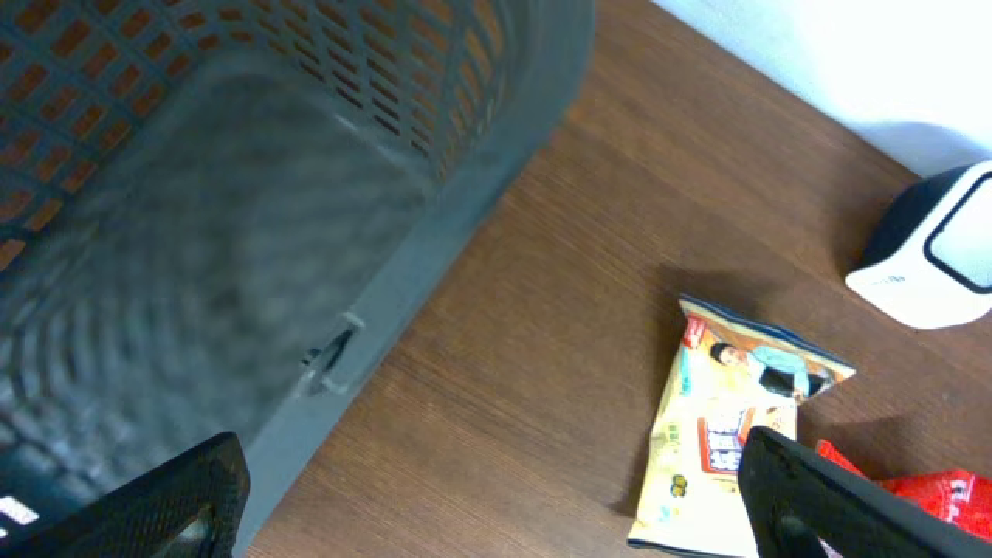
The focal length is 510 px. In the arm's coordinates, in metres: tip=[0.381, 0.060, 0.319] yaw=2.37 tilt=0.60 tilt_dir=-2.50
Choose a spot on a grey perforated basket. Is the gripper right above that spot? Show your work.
Grey perforated basket: at (267, 149)
Where the gripper would land: (454, 375)
Gap right in the picture: about -0.152 m
Gap up in the picture: about 0.175 m
Picture right, in the arm's axes = (cos(yaw), sin(yaw)) = (cos(2.37), sin(2.37)) = (-0.717, 0.697)
Picture up, in the arm's axes = (-sin(yaw), cos(yaw)) = (-0.697, -0.717)
Move = gap right * picture right + gap up * picture up = -0.152 * (-0.717, 0.697) + 0.175 * (-0.697, -0.717) = (-0.013, -0.231) m
Target = tip + move = (0.381, 0.060) + (-0.013, -0.231) = (0.368, -0.171) m
Distance to move = sqrt((-0.013)^2 + (-0.231)^2) = 0.231 m
Lined up (within 0.02 m)? 0.231 >= 0.02, so no
